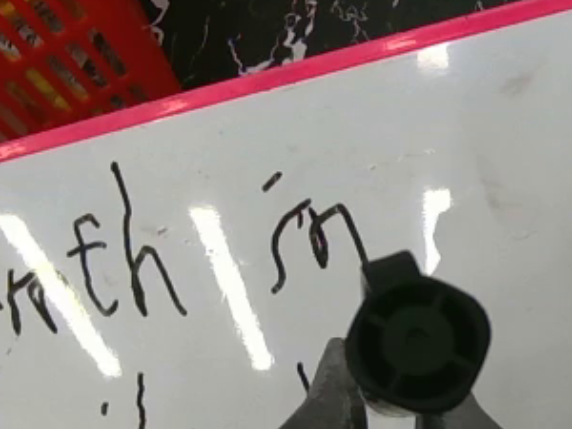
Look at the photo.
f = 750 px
Q: How much deeper does the spot at (204, 65) sit in the image than the spot at (481, 252), in meters?
A: 0.376 metres
Q: what is distance of the spot at (243, 262) to the camera
Give it in meters.
A: 0.241 metres
Q: Which one is closer up, the spot at (534, 84) or the spot at (199, 250)?
A: The spot at (534, 84)
Q: depth of the spot at (319, 264)
Give it in meters.
A: 0.233 metres
Q: Please compute the straight-line distance between the spot at (199, 250) and the spot at (281, 229). Give it in meters.
A: 0.028 metres
Q: From the camera, how far is the spot at (281, 229), in meters?
A: 0.236 metres
